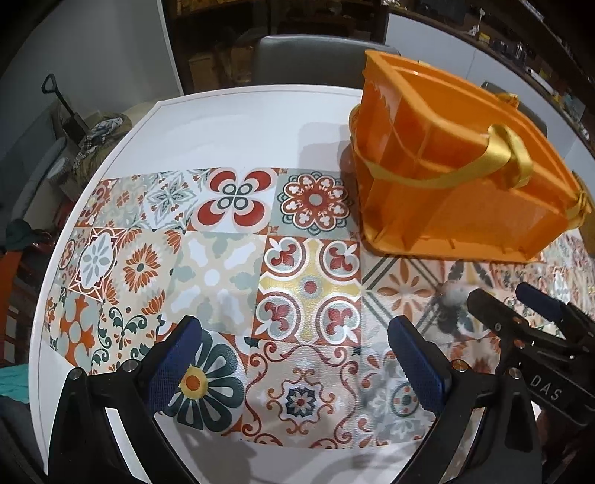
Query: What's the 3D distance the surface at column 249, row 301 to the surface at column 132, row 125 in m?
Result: It comes to 1.286 m.
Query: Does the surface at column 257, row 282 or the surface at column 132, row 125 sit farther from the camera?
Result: The surface at column 132, row 125 is deeper.
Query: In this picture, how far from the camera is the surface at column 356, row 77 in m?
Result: 0.421 m.
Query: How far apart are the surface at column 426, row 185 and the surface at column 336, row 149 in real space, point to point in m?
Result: 0.194 m or so.
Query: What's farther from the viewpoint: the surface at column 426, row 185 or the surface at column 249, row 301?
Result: the surface at column 249, row 301
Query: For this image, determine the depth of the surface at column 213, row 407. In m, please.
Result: Its depth is about 0.150 m.
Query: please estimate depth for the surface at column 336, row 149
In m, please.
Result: Somewhere near 0.290 m.
